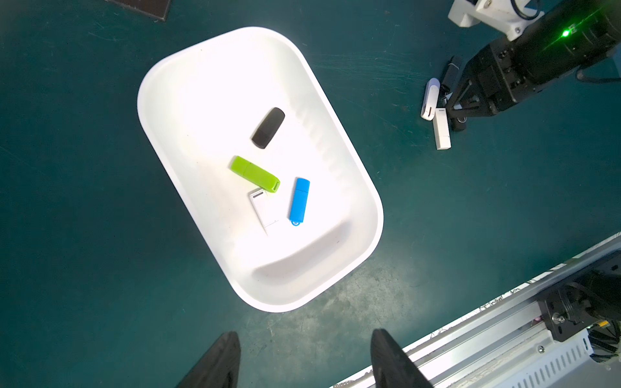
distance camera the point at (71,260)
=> 21.8 cm
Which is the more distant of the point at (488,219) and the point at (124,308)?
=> the point at (488,219)
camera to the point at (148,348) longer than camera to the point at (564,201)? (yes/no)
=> no
